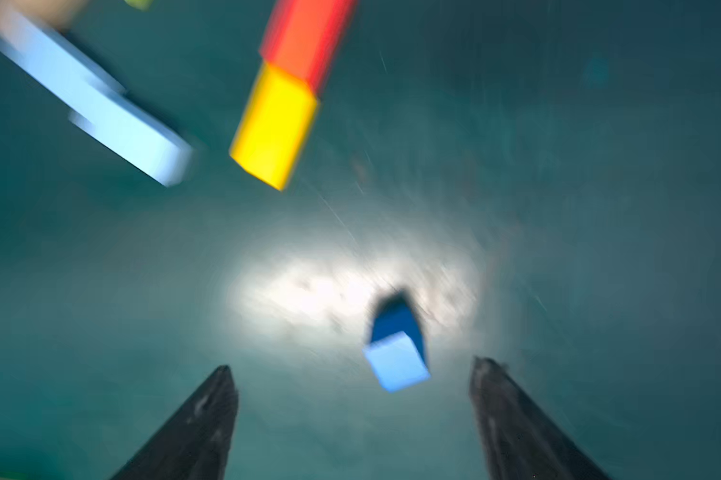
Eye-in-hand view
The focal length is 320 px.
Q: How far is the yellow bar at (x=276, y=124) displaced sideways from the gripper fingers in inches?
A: The off-center distance of the yellow bar at (x=276, y=124) from the gripper centerline is 1.8 inches left.
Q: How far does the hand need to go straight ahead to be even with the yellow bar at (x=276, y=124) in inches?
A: Only counting the approach direction, the yellow bar at (x=276, y=124) is forward of the fingertip plane by 5.1 inches.
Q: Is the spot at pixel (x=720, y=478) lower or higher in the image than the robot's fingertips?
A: The spot at pixel (x=720, y=478) is lower in the image.
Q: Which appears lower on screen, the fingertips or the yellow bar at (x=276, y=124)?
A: The fingertips are lower in the photo.
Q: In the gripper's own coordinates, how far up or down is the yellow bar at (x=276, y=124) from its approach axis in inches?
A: The TCP, moving up or down in the tool frame to center on the yellow bar at (x=276, y=124), needs to go 1.9 inches up.
